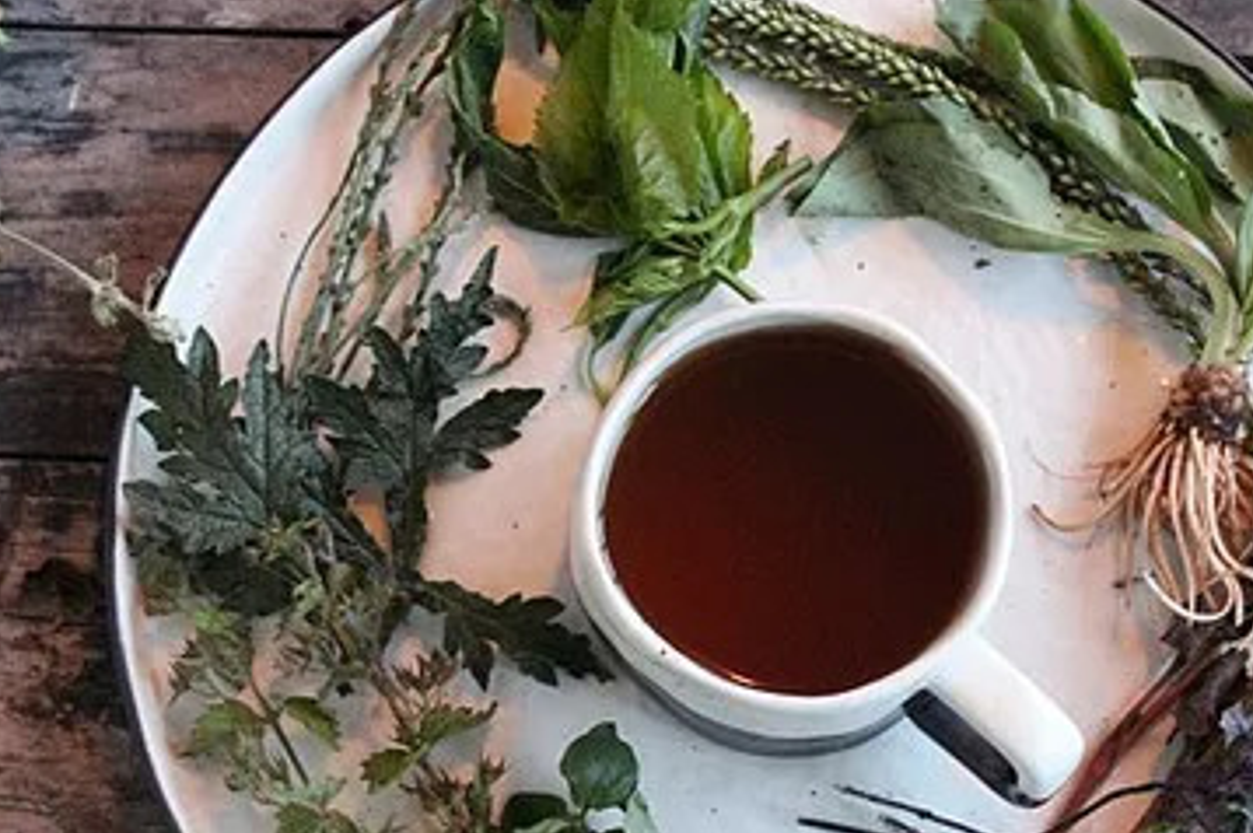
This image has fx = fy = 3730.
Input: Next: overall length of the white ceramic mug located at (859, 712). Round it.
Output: ~4 inches
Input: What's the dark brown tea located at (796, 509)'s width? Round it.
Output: ~3 inches
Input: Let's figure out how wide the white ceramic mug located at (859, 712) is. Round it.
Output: ~3 inches
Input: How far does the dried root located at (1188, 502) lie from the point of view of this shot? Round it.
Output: ~30 inches
